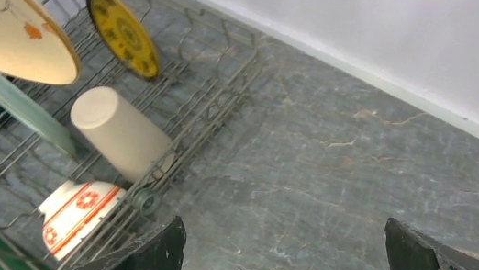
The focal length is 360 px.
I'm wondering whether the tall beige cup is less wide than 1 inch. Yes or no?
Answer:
No.
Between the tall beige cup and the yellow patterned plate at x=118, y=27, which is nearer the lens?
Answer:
That's the tall beige cup.
